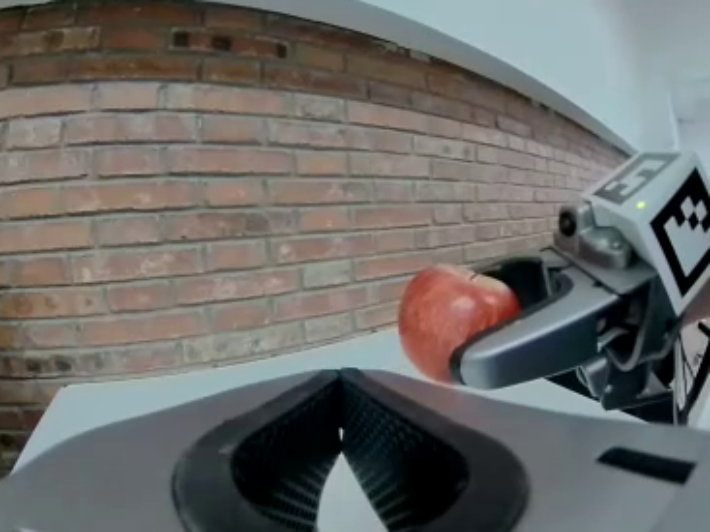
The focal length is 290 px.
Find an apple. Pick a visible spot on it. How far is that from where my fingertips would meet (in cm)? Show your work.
Where the fingertips would meet: pixel (361, 371), depth ≈ 11.0 cm
Apple: pixel (447, 304), depth ≈ 14.7 cm
Forward = object depth - fingertip depth = 14.7 - 11.0 = 3.7 cm
Right of the fingertips ≈ 4.8 cm
Down from the fingertips ≈ -1.8 cm
Distance = √(forward² + right² + down²) = √(3.7² + 4.8² + (-1.8)²) = 6.3 cm
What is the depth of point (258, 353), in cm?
56.8
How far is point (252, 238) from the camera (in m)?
0.551
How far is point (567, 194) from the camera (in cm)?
115.6
